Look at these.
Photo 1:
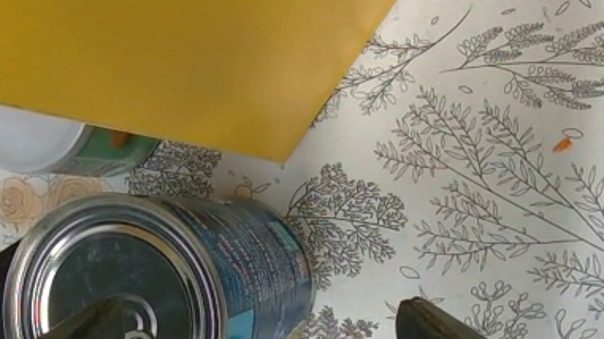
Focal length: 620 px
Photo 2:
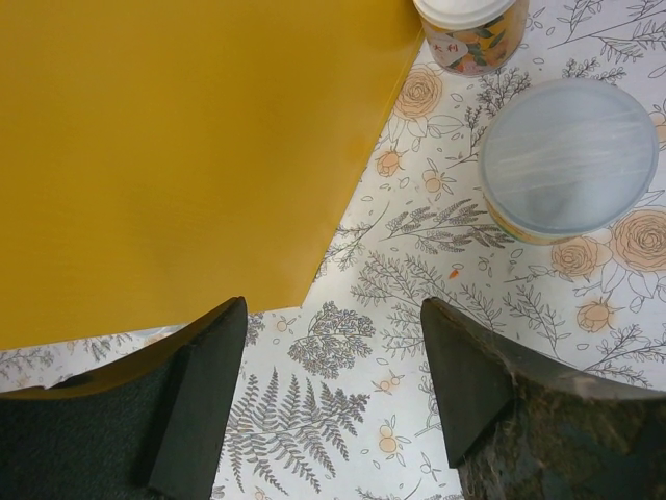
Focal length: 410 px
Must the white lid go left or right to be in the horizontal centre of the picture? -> left
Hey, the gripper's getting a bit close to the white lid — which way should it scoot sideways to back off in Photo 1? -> right
